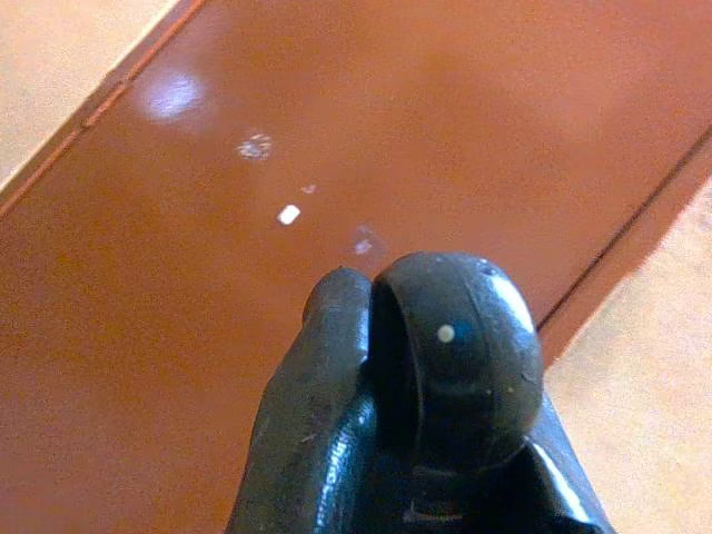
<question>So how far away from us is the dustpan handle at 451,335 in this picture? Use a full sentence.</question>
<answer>Seen from the camera, the dustpan handle at 451,335 lies at a depth of 0.058 m.</answer>
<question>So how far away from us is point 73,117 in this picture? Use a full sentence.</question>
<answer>Seen from the camera, point 73,117 lies at a depth of 0.812 m.</answer>
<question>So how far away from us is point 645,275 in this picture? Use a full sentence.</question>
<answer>Seen from the camera, point 645,275 lies at a depth of 0.646 m.</answer>
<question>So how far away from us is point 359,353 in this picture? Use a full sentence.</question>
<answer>Seen from the camera, point 359,353 lies at a depth of 0.063 m.</answer>
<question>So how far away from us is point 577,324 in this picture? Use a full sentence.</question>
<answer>Seen from the camera, point 577,324 lies at a depth of 0.586 m.</answer>
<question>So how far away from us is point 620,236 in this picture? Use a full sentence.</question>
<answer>Seen from the camera, point 620,236 lies at a depth of 0.613 m.</answer>
